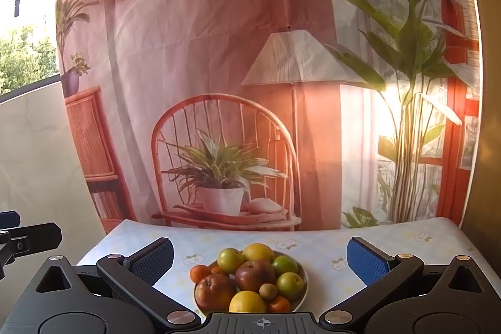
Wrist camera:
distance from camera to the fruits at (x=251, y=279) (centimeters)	39.9
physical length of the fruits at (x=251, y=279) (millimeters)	67
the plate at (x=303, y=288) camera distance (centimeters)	40.1
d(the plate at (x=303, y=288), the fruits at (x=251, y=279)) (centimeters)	8.5
